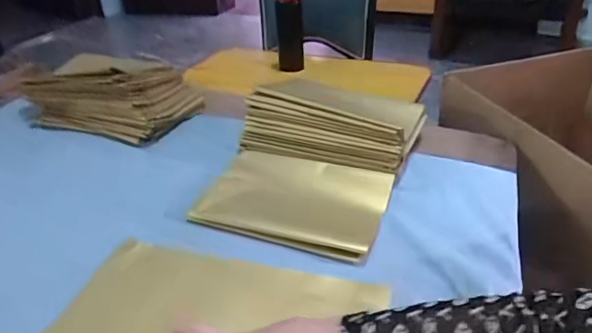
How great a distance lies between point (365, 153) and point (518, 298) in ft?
1.248

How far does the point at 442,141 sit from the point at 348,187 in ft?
0.788

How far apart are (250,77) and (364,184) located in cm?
57.8

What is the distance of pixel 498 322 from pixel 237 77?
0.939 meters

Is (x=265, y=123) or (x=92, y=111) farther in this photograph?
(x=92, y=111)

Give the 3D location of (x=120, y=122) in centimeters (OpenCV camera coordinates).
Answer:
(-31.5, -7.9, 86.0)

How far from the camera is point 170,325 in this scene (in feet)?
1.904

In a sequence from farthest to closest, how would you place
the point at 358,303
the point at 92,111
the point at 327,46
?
the point at 327,46
the point at 92,111
the point at 358,303

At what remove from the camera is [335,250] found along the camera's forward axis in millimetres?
589

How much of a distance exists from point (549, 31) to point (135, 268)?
7.701 ft

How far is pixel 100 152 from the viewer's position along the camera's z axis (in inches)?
31.89

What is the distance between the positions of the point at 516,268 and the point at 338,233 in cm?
21.8

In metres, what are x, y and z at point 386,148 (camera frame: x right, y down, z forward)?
(0.132, -0.027, 0.702)

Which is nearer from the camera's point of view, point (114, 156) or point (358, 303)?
point (358, 303)

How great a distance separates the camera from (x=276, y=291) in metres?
0.553

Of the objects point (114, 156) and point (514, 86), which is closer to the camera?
point (114, 156)

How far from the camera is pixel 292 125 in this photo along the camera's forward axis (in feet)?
2.474

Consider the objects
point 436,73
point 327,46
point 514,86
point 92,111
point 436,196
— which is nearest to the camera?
point 436,196

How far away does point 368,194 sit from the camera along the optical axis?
0.693m

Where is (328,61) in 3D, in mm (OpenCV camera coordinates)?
(84, -274, 1253)

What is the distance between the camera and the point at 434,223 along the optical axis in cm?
65.1

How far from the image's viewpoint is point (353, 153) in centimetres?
72.4

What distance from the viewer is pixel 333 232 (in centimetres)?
61.5
